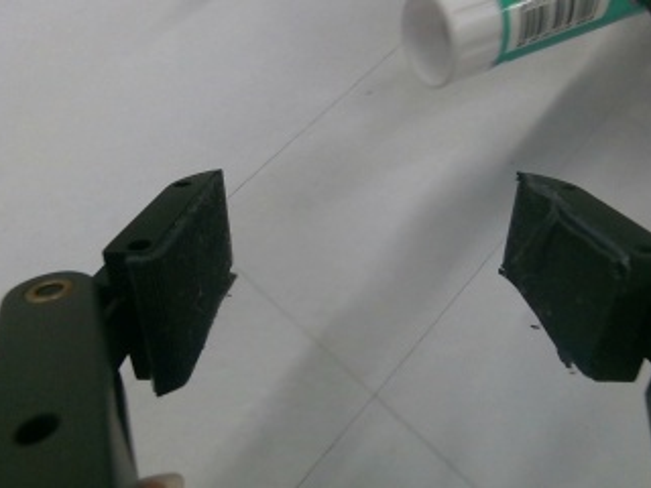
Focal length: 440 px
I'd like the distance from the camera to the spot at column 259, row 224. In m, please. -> About 0.170 meters
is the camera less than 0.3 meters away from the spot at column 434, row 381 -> Yep
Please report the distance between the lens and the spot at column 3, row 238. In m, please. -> About 0.185 meters
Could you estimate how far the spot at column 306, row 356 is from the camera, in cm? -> About 14.5 centimeters
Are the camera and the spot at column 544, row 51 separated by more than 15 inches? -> Nope
